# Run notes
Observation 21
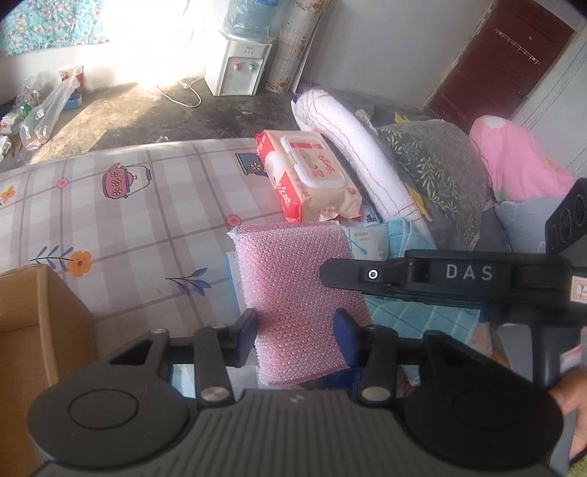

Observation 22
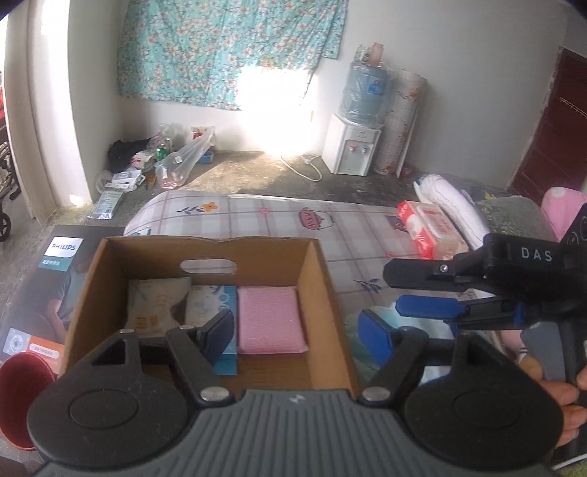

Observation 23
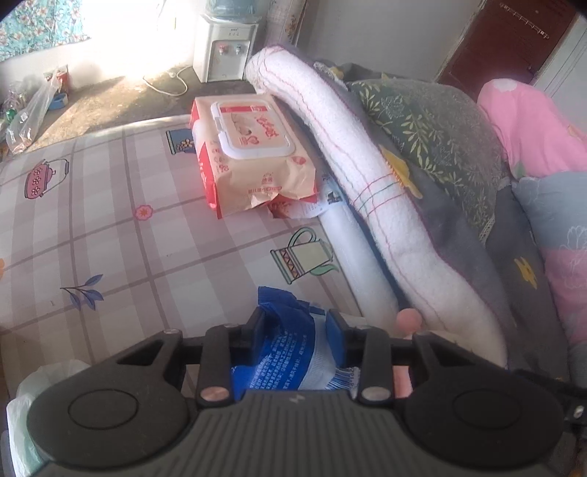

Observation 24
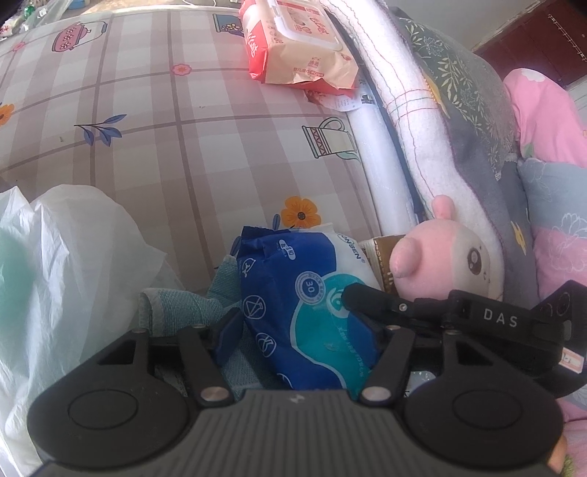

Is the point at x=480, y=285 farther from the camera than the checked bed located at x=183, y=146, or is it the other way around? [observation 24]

The checked bed located at x=183, y=146

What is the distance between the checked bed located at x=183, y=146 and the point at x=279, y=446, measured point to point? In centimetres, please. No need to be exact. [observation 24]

About 22 centimetres

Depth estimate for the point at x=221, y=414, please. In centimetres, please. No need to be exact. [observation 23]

About 5 centimetres

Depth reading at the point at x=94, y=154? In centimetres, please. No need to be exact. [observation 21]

About 34 centimetres

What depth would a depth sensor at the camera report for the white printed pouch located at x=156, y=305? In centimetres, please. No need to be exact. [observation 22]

About 32 centimetres

